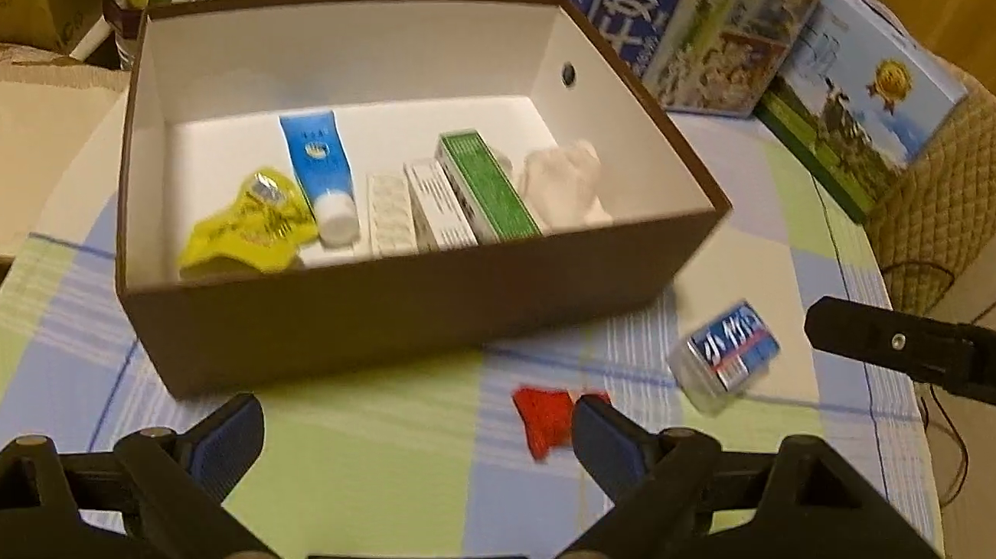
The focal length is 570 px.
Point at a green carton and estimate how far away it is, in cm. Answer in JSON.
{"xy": [488, 183], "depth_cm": 37.9}
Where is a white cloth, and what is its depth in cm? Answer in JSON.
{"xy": [566, 181], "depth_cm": 40.6}
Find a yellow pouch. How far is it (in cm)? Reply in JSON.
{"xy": [249, 231], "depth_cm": 36.0}
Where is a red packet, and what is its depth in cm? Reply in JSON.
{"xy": [544, 420], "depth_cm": 32.9}
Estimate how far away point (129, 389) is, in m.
0.31
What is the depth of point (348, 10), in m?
0.41
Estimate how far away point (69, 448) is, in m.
0.28
